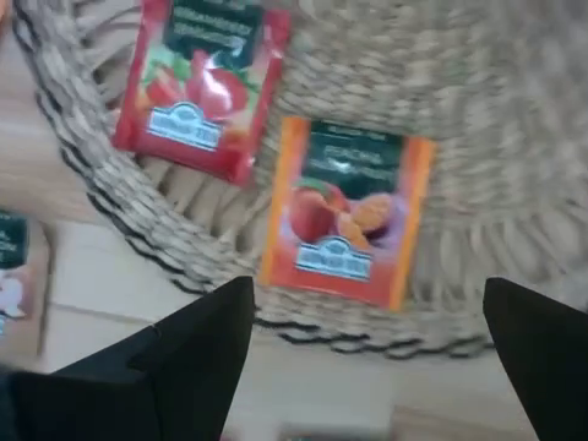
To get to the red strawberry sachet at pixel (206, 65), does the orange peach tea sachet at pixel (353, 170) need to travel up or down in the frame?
up
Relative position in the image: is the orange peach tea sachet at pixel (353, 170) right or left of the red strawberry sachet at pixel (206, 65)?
right
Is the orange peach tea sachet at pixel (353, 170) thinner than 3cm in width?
no
